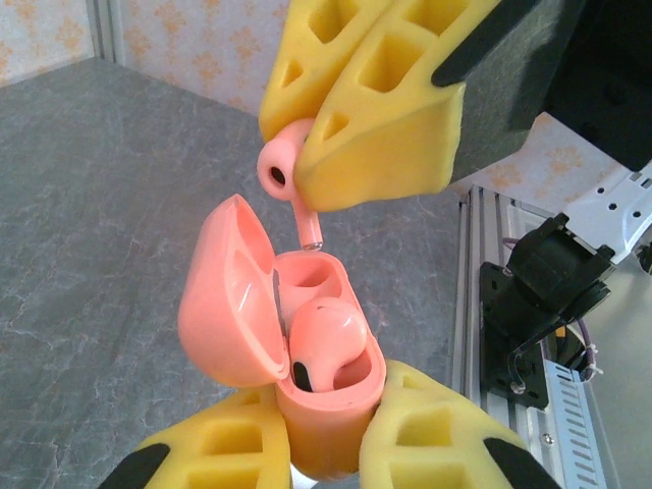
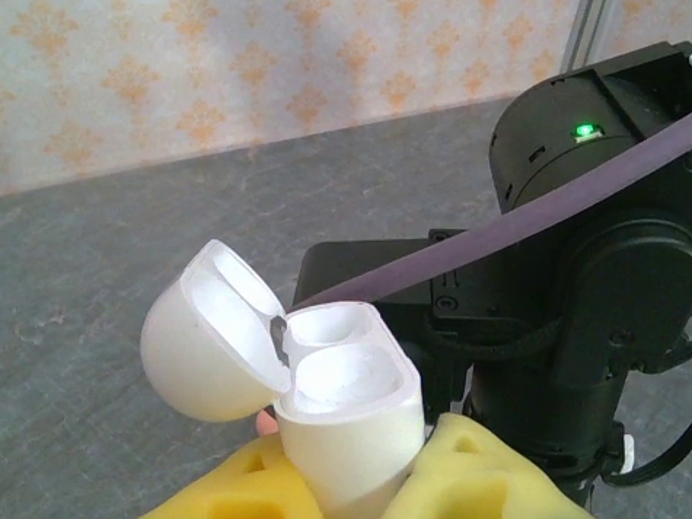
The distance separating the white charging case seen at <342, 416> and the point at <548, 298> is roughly 11.5 cm.
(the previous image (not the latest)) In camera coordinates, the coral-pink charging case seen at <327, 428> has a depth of 7.0 cm.
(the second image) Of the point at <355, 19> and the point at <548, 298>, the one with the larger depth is the point at <355, 19>.
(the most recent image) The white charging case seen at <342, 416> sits 7.3 cm from the camera.
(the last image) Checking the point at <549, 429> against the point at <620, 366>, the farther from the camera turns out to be the point at <549, 429>.
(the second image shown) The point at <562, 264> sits 15.5 cm from the camera.
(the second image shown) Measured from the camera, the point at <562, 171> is 15.5 cm away.
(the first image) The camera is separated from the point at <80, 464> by 27.8 cm.
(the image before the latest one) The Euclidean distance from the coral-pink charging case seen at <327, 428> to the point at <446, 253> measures 51.4 cm.
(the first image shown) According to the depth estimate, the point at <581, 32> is 9.8 cm from the camera.
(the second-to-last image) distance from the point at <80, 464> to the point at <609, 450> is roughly 47.0 cm
